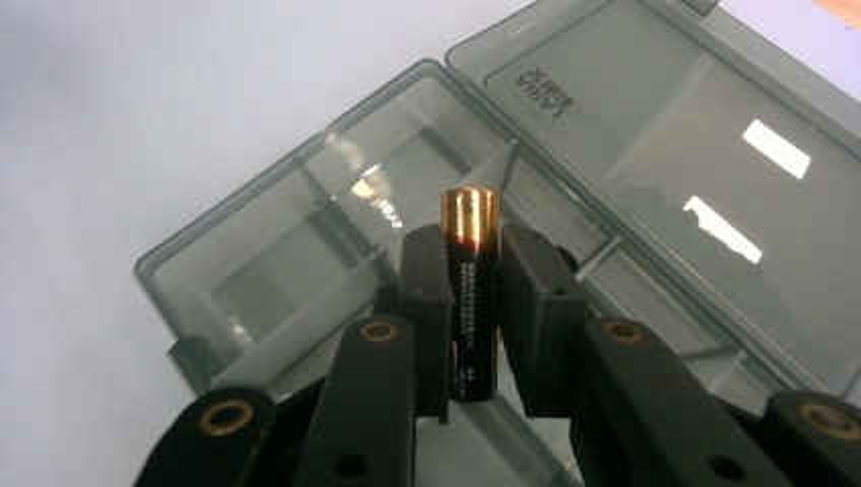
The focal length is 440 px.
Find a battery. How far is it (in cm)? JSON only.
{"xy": [470, 203], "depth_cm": 10.0}
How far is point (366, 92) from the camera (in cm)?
21.2
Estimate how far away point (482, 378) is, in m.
0.10
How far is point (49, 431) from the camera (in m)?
0.17
